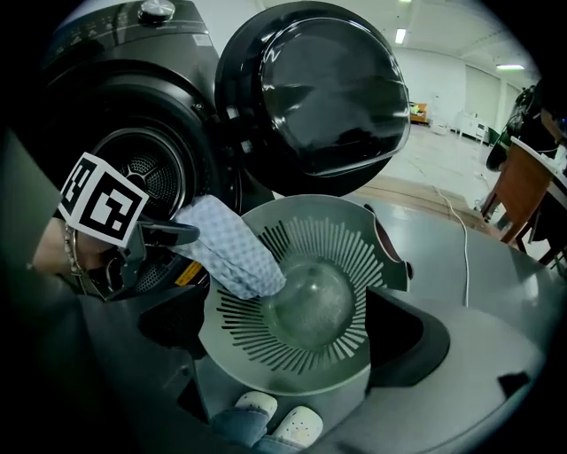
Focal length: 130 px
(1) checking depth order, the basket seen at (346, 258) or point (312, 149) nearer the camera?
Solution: Point (312, 149)
